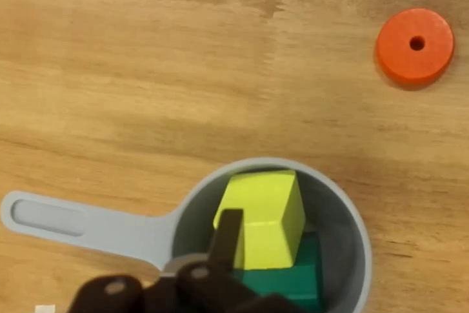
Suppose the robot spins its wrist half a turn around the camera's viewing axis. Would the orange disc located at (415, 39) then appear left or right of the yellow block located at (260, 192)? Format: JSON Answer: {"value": "left"}
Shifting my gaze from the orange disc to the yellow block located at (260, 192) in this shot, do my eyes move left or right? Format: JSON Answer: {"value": "left"}
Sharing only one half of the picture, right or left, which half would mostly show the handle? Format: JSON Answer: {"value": "left"}
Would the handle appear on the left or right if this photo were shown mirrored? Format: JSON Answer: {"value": "right"}
